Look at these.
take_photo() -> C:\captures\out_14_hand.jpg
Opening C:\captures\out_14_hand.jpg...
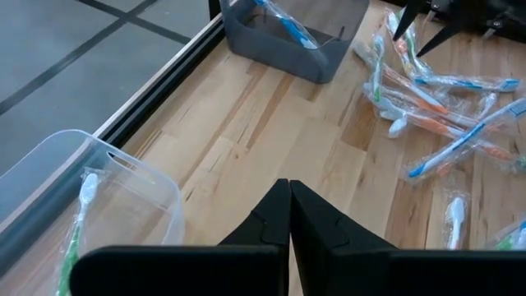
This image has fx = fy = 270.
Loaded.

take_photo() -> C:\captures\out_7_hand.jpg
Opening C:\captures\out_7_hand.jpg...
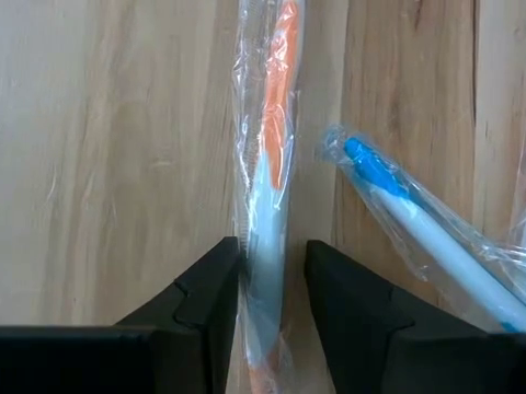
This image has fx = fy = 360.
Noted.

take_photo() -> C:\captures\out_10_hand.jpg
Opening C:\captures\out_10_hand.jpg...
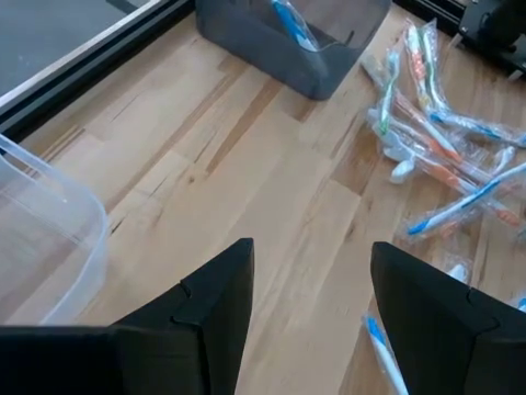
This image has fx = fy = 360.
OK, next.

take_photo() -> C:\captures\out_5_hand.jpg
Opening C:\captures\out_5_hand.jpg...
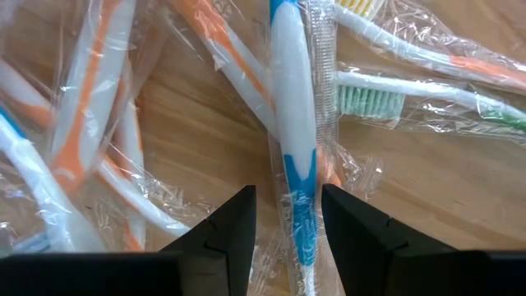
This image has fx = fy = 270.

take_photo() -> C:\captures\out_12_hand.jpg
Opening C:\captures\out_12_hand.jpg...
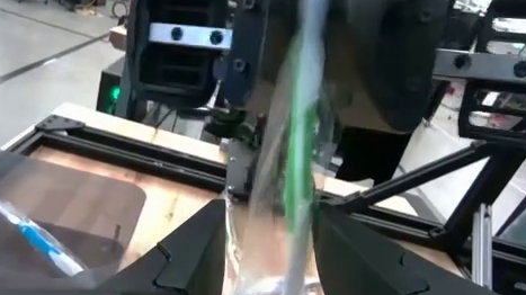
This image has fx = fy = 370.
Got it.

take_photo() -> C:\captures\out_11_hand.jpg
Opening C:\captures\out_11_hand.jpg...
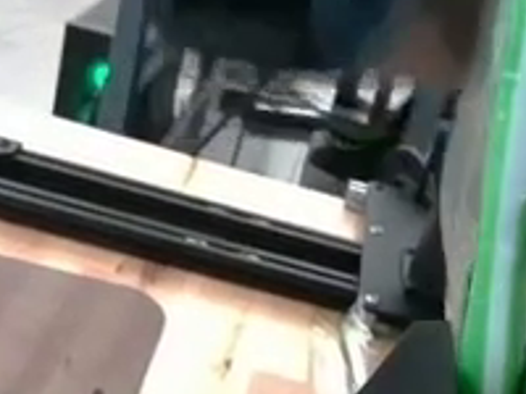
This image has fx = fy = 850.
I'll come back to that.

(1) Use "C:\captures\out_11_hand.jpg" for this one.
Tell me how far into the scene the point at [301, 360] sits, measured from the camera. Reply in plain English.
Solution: The point at [301, 360] appears at a camera distance of 537 mm.
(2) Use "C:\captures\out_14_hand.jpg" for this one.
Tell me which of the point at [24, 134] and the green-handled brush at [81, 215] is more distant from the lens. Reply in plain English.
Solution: Between the point at [24, 134] and the green-handled brush at [81, 215], the greater distance from the camera belongs to the point at [24, 134].
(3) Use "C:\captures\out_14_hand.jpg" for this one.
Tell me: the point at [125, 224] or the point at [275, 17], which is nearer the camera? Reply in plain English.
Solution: Of the point at [125, 224] and the point at [275, 17], the lower depth value goes to the point at [125, 224].
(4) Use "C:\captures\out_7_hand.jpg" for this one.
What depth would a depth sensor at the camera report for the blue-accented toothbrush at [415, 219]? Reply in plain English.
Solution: The depth at the blue-accented toothbrush at [415, 219] is 101 mm.
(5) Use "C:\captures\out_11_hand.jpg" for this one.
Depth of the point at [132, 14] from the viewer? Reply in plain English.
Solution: The point at [132, 14] is at a depth of 1695 mm.
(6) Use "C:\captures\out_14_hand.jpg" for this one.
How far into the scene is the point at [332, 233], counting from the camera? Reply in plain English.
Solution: Relative to the camera, the point at [332, 233] sits at a depth of 65 mm.
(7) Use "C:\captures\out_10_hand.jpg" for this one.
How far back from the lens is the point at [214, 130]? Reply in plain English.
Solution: The range from the camera to the point at [214, 130] is 352 mm.
